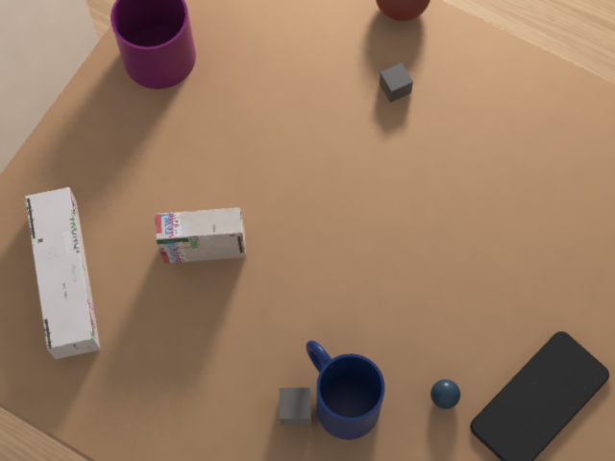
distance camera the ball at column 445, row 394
Looks like 1.18 m.
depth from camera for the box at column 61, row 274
1.22 m.
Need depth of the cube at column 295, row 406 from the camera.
Approximately 1.18 m.
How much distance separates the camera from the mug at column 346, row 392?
I'd estimate 1.21 m.
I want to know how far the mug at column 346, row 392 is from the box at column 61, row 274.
It's about 0.32 m.
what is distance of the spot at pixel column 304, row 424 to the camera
Approximately 1.20 m.
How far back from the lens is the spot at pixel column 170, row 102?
Its depth is about 1.34 m.
